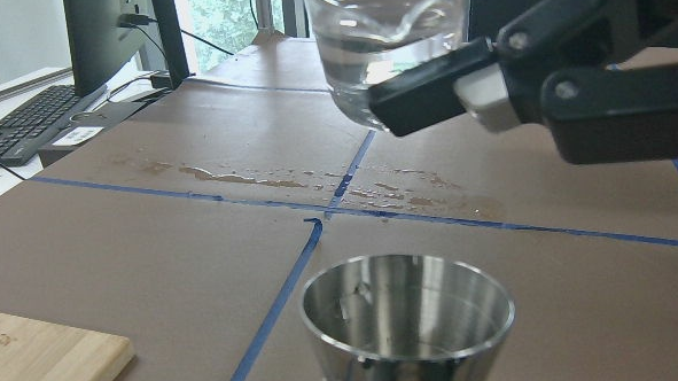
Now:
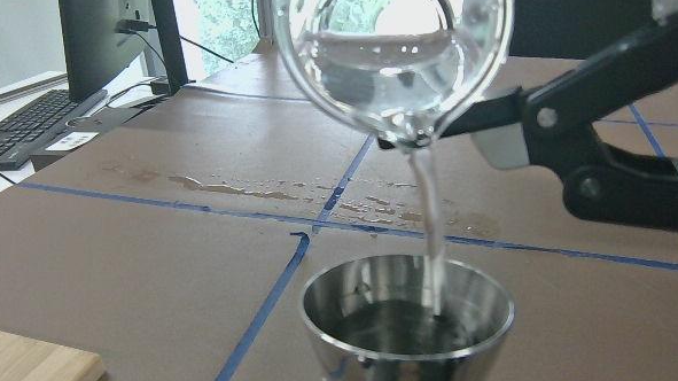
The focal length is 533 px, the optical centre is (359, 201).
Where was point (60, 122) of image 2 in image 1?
[63, 117]
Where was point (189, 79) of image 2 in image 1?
[190, 72]
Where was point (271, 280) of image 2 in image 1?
[288, 265]
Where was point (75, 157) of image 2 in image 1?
[83, 151]
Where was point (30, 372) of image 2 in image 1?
[64, 356]
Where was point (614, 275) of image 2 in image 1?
[619, 252]
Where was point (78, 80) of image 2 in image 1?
[83, 75]
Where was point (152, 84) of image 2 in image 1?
[151, 78]
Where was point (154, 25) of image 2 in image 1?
[154, 19]
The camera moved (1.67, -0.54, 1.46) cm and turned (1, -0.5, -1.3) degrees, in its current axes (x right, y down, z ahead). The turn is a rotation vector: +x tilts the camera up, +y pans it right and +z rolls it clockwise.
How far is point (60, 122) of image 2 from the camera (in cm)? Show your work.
Match in image 1: (63, 117)
Lens distortion: small
Corrected for the turn = (63, 117) rotated by (-1, 0.5, 1.3) degrees = (72, 120)
Parallax in x = 72 - 60 = 12 px
Pixels from centre = 72 - 359 = -287 px
Depth = (focal length × move right - pixels from centre × move ahead) / parallax = (533 × 1.67 - (-287) × 1.46) / 12 = (890.11 - (-419.02)) / 12 = 1309.13 / 12 = 109.1 cm
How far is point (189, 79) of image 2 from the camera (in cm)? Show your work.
Match in image 1: (190, 72)
Lens distortion: small
Corrected for the turn = (190, 72) rotated by (-1, 0.5, 1.3) degrees = (199, 78)
Parallax in x = 199 - 189 = 10 px
Pixels from centre = 199 - 359 = -160 px
Depth = (focal length × move right - pixels from centre × move ahead) / parallax = (533 × 1.67 - (-160) × 1.46) / 10 = (890.11 - (-233.6)) / 10 = 1123.71 / 10 = 112.4 cm
